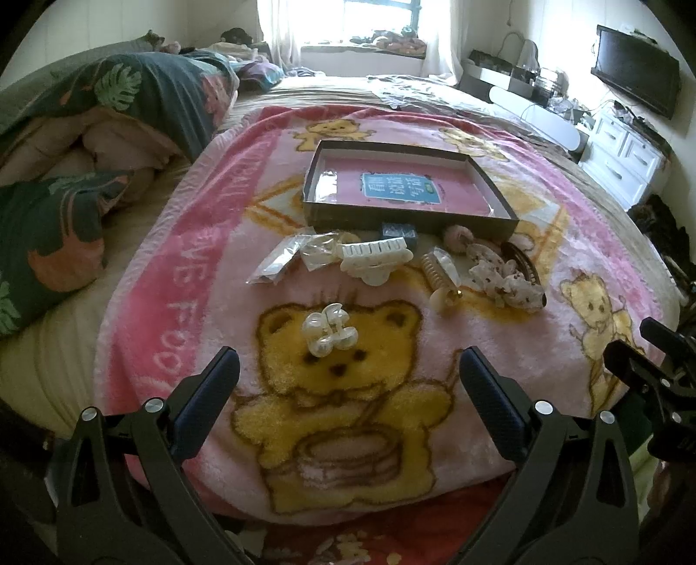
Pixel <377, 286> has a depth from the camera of 277 mm.
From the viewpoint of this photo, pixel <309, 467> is 166 mm away.
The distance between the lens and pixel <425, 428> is 185 mm.
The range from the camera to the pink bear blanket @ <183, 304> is 255 mm.
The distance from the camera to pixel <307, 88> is 1060 mm.
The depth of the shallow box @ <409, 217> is 321 mm.
